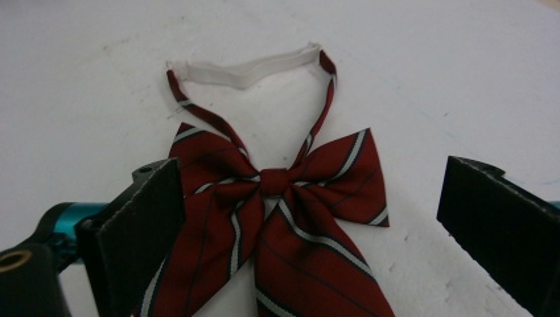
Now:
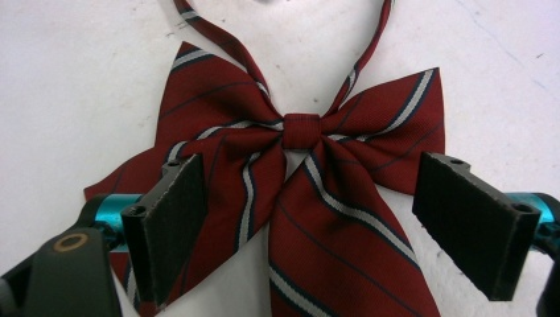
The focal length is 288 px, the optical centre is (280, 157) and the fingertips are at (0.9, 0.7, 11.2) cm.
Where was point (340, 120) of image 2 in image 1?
[301, 171]
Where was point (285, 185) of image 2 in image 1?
[265, 223]
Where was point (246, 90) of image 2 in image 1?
[231, 154]
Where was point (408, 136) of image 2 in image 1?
[355, 179]
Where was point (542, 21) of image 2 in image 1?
[443, 91]
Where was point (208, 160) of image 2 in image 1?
[203, 209]
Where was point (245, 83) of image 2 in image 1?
[229, 149]
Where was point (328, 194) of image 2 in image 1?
[298, 228]
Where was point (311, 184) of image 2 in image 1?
[284, 221]
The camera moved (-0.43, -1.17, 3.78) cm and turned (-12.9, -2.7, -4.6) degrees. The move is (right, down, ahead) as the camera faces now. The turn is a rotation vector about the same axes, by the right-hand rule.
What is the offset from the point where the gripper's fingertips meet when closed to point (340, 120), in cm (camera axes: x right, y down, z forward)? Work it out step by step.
In image 1: (301, 171)
Lens distortion: small
With the camera's turn undone = (301, 171) rotated by (12.9, 2.7, 4.6) degrees = (317, 108)
Disparity in x = 317 - 340 = -23 px
Pixels from centre = 317 - 280 = 37 px
Depth = (focal length * move right - pixels from centre * move ahead) / disparity = (288 * (-0.43) - 37 * 3.78) / (-23) = (-123.84 - 139.86) / (-23) = -263.7 / (-23) = 11.5 cm
Right of the camera = (x - centre x) * depth / focal length = (340 - 280) * 11.5 / 288 = 2.4 cm
Down from the camera = (y - centre y) * depth / focal length = (120 - 157) * 11.5 / 288 = -1.5 cm
Offset = (right, down, depth) - fingertips = (2.4, -1.5, 11.5) - (0.9, 0.7, 11.2) = (1.5, -2.2, 0.3) cm
Between the fingers? no
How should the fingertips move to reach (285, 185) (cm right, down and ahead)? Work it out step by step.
In image 1: (265, 223)
Lens distortion: small
With the camera's turn undone = (265, 223) rotated by (12.9, 2.7, 4.6) degrees = (276, 156)
Disparity in y = 156 - 185 = -29 px
Pixels from centre = 156 - 157 = -1 px
Depth = (focal length * move down - pixels from centre * move ahead) / disparity = (288 * (-1.17) - (-1) * 3.78) / (-29) = (-336.96 - (-3.78)) / (-29) = -333.18 / (-29) = 11.5 cm
Right of the camera = (x - centre x) * depth / focal length = (285 - 280) * 11.5 / 288 = 0.2 cm
Down from the camera = (y - centre y) * depth / focal length = (185 - 157) * 11.5 / 288 = 1.1 cm
Offset = (right, down, depth) - fingertips = (0.2, 1.1, 11.5) - (0.9, 0.7, 11.2) = (-0.7, 0.4, 0.3) cm
Between the fingers? yes
